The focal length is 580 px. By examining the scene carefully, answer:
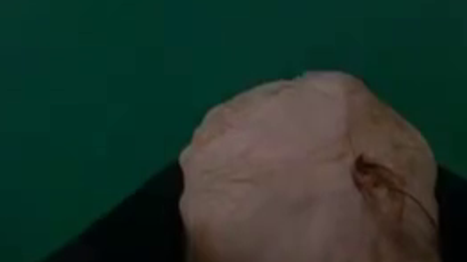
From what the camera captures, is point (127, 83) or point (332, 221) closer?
point (332, 221)

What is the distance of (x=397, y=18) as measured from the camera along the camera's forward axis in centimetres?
21.4

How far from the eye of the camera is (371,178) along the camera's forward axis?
0.265 ft

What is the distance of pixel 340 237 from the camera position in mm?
78

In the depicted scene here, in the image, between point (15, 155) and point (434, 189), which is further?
point (15, 155)

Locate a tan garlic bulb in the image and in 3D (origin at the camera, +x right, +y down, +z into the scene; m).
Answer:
[307,214], at (0.010, 0.011, 0.078)

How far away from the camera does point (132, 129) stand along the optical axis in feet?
0.80

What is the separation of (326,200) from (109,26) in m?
0.18

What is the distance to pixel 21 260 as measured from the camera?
0.849 ft

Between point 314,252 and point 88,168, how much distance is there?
0.19 metres

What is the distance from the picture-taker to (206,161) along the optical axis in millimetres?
88

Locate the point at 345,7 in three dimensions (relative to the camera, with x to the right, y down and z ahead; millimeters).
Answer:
(43, -47, 218)

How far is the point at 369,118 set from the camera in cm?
8.6

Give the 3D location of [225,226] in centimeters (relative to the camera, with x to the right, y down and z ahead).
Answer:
(-0.1, 1.3, 8.1)

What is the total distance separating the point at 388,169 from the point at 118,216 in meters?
0.04

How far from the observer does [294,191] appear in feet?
0.26

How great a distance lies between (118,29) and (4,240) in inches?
4.16

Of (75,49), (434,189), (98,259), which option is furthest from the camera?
(75,49)
